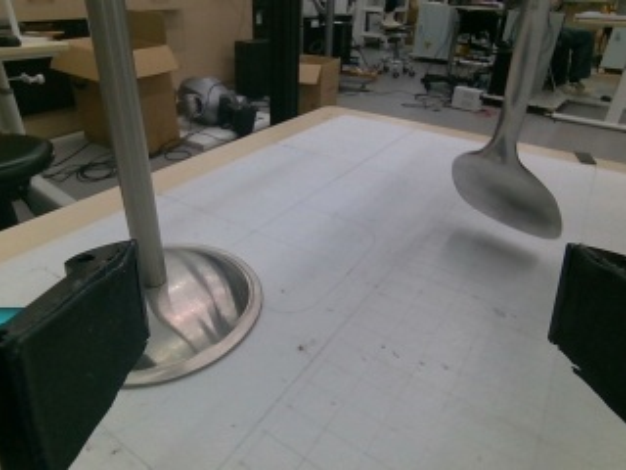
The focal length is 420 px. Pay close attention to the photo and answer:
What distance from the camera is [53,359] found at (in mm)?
61

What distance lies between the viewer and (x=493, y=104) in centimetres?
352.2

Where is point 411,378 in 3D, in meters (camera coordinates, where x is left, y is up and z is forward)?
(-0.058, -0.084, 0.249)

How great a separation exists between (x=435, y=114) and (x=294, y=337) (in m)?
3.229

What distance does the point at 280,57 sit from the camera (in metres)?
1.475

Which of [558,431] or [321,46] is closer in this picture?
[558,431]

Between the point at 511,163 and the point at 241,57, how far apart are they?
3049 millimetres

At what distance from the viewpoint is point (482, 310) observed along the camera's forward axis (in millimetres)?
308

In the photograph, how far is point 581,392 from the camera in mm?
247

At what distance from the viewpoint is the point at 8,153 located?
1.053 metres

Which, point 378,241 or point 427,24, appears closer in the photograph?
point 378,241

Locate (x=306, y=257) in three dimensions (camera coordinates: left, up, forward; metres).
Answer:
(0.006, -0.019, 0.361)

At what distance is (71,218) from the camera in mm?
409

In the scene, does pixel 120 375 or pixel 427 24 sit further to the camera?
pixel 427 24

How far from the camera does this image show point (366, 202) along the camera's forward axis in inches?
18.15

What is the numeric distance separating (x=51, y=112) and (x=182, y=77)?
3.190ft

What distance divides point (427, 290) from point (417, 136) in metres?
0.438

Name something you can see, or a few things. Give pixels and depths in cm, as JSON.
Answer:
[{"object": "spoon bowl", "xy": [507, 192], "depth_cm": 36.4}]
